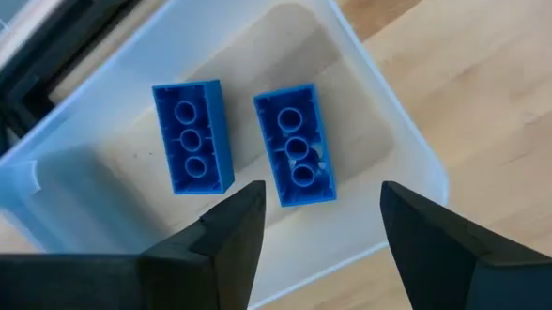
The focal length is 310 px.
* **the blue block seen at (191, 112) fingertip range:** 4.1 inches
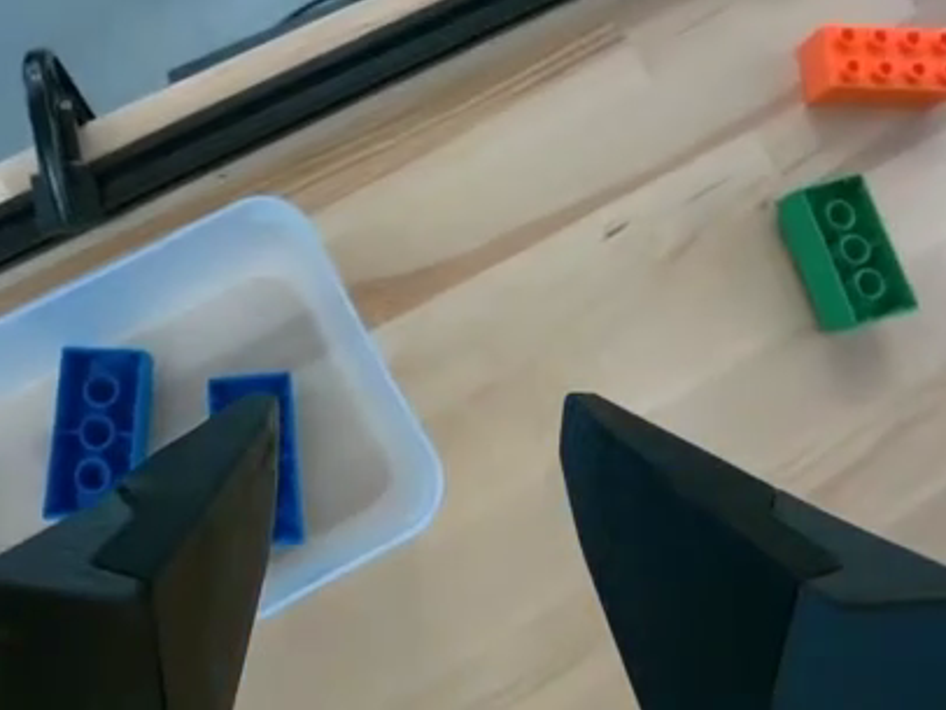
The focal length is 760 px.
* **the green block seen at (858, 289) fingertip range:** 11.5 inches
